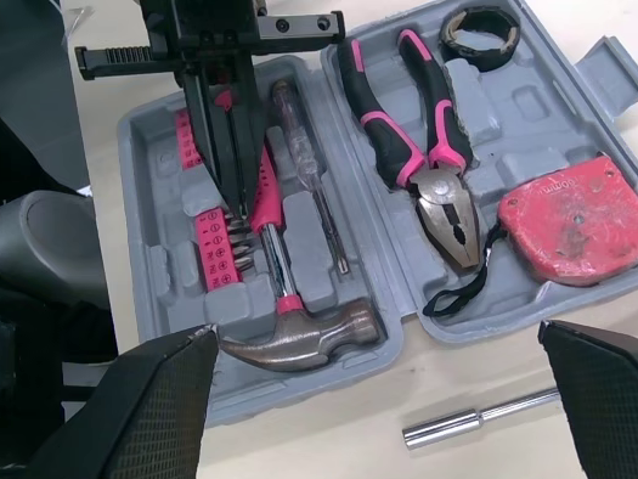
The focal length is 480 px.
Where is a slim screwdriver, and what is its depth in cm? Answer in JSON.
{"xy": [309, 170], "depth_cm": 25.3}
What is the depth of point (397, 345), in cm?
20.9
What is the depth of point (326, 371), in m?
0.210
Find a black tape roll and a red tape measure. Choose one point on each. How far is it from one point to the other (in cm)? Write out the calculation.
Black tape roll: at (484, 24), depth ≈ 27.4 cm
Red tape measure: at (575, 224), depth ≈ 20.8 cm
Gap across the image ≈ 12.8 cm
Depth gap = 27.4 − 20.8 = 6.6 cm
Straight-line distance = √(gap across the image² + depth gap²) = √(12.8² + 6.6²) = 14.4 cm
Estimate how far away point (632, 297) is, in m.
0.222
